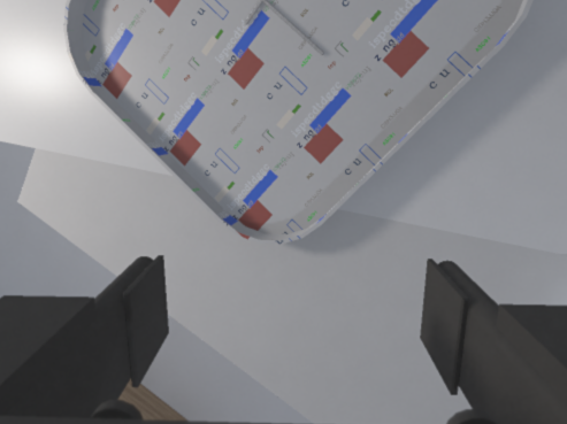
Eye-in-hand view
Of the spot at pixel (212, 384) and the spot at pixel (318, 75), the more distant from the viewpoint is the spot at pixel (212, 384).
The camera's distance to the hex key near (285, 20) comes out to 32 cm.
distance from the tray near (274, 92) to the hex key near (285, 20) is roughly 5 cm
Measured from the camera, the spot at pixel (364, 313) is 36 cm away.
